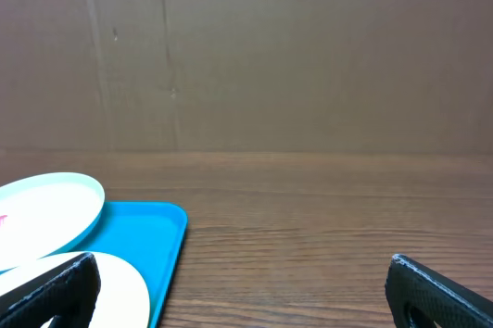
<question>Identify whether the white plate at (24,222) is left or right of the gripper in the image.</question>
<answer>left</answer>
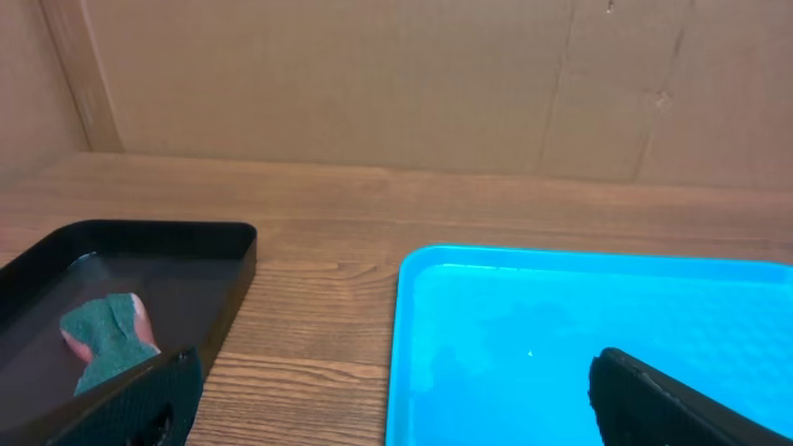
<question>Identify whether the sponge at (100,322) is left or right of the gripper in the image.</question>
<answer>left</answer>
